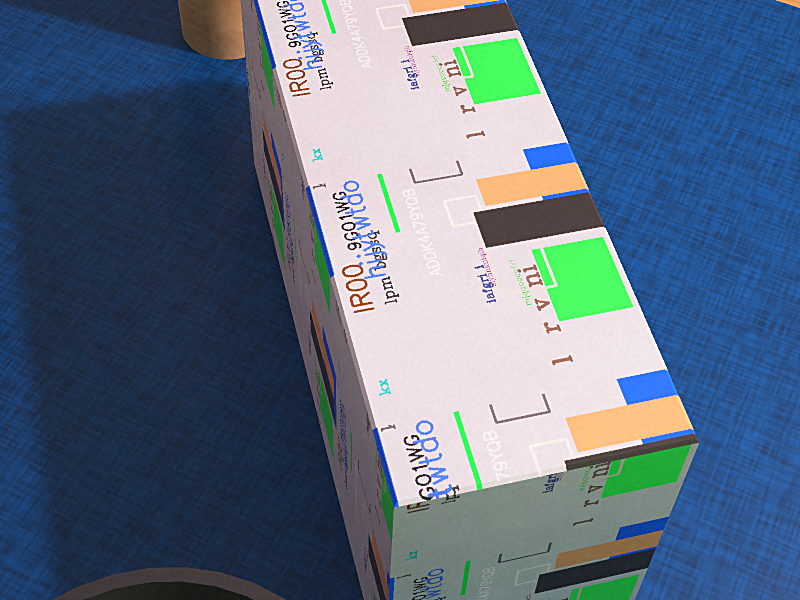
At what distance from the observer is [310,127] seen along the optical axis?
32.4 cm

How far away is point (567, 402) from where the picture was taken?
0.280 m

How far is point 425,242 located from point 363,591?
10.1cm

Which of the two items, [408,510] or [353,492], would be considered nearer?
[408,510]

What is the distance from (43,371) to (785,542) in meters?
0.215

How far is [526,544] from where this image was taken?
0.295 metres

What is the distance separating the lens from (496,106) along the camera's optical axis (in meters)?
0.330

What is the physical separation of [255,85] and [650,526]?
0.171m

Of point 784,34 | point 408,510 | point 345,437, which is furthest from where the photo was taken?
point 784,34

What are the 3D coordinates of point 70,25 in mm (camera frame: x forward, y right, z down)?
(479, -117, -97)

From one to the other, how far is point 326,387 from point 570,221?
0.265ft

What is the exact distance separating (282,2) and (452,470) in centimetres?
14.2

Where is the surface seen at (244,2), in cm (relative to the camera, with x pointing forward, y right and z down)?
(37.5, -4.3, -8.2)

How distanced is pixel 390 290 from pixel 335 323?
1.7cm

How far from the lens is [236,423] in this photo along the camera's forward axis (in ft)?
1.263

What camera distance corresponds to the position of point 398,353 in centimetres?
28.6

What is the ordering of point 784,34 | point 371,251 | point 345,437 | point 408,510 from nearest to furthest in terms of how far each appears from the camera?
point 408,510 → point 371,251 → point 345,437 → point 784,34

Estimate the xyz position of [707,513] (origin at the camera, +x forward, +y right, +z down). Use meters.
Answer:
(0.372, 0.085, 0.059)

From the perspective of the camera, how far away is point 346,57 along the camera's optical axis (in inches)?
13.31

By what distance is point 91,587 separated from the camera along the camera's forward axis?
26.0cm

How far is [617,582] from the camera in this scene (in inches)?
12.86

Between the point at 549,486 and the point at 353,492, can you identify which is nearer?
the point at 549,486
